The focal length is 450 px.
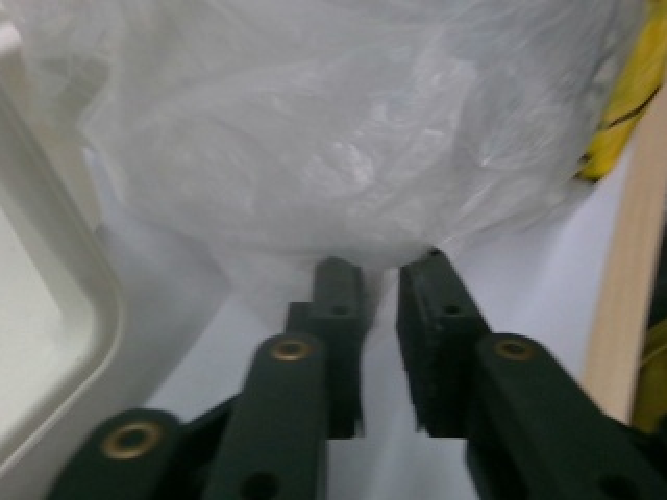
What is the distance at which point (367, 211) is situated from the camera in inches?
3.64

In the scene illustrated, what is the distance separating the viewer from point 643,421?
0.213 m

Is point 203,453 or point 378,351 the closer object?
point 203,453

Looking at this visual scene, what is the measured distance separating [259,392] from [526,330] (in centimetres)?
12.2

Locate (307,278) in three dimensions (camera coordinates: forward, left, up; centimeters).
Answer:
(10.3, 0.6, -0.6)

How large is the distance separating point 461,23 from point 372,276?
0.179 ft

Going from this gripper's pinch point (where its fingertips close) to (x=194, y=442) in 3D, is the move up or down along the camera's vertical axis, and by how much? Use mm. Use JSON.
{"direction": "down", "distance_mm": 19}

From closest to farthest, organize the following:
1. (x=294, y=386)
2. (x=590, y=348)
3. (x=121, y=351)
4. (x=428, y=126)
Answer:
(x=294, y=386)
(x=428, y=126)
(x=121, y=351)
(x=590, y=348)

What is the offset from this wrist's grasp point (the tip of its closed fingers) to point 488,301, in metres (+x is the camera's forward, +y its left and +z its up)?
(0.045, -0.045, -0.010)

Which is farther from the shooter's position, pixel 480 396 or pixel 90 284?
pixel 90 284

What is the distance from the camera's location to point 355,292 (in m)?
0.085

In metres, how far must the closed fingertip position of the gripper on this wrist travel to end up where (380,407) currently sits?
0.043

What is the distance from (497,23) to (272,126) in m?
0.050

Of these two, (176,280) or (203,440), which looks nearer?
(203,440)

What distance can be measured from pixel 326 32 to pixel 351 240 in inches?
1.65

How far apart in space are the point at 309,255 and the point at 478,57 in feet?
0.176

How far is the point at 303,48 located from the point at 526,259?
123 mm

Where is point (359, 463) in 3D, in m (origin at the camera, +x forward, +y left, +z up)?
(0.124, -0.007, -0.059)

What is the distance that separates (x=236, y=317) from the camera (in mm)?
138

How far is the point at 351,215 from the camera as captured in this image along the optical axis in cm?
9.3

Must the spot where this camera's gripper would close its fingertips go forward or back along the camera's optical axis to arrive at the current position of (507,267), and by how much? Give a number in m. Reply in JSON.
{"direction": "forward", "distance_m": 0.055}

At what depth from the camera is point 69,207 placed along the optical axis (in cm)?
8.1

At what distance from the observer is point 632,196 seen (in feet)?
0.694

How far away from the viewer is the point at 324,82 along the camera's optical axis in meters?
0.090

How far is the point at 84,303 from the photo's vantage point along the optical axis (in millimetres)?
97

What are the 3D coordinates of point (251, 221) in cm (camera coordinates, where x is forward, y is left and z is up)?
(9.6, 1.8, 0.6)

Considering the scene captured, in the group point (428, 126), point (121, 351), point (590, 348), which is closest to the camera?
point (428, 126)
